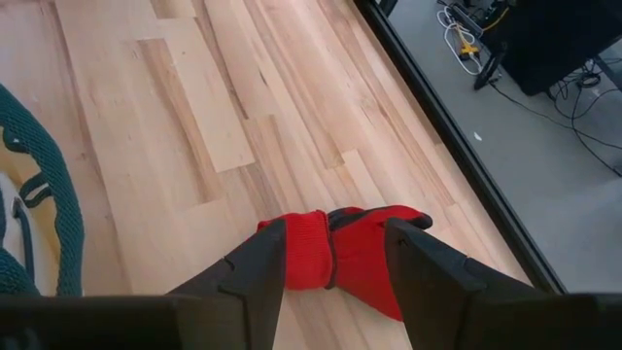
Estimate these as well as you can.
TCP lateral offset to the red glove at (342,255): right by 1.8 cm
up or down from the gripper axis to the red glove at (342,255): down
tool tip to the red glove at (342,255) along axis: 12.9 cm
